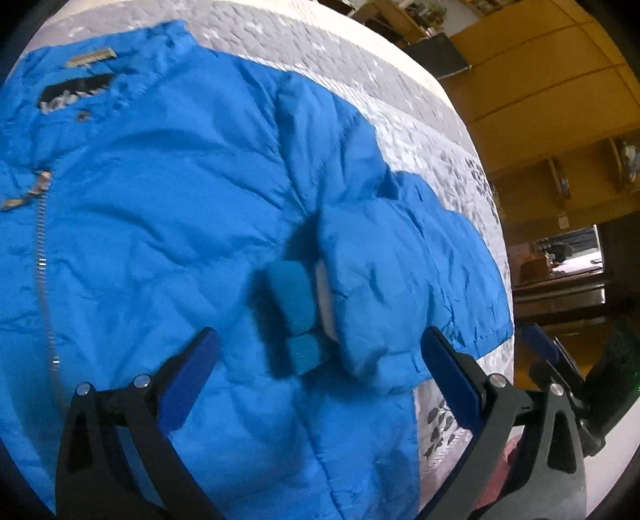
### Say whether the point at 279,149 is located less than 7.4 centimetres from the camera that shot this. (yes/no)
No

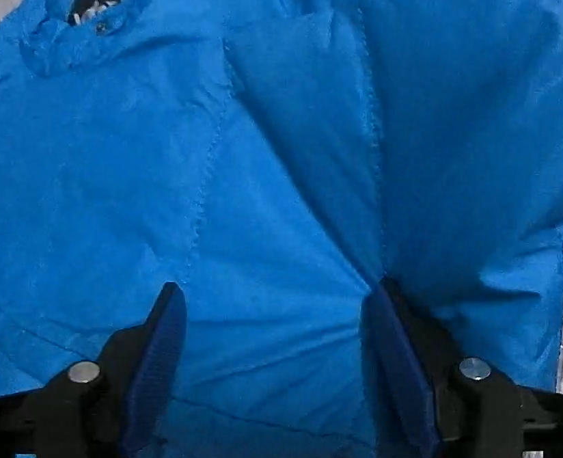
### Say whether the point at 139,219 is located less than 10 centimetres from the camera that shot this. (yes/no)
No

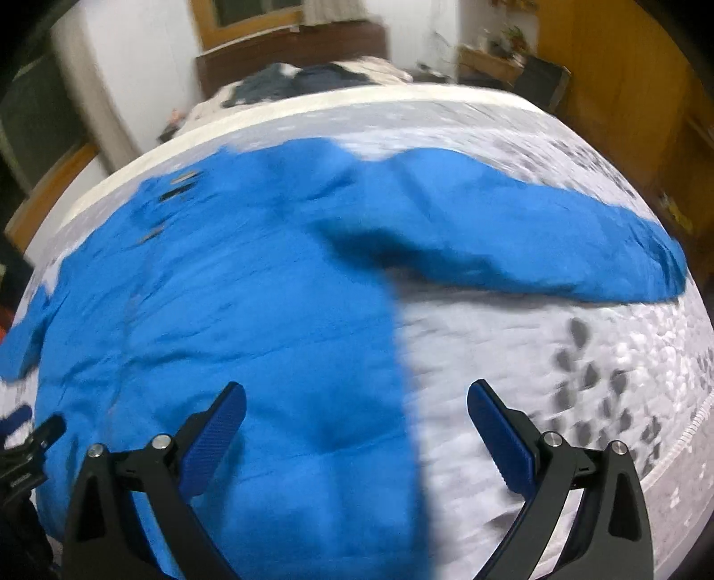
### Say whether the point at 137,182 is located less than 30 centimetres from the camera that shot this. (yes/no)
No

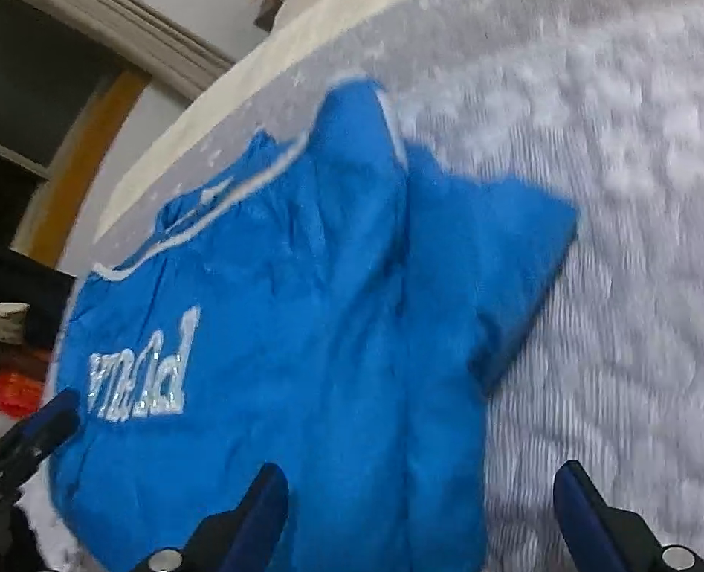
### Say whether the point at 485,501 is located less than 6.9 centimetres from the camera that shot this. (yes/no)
No

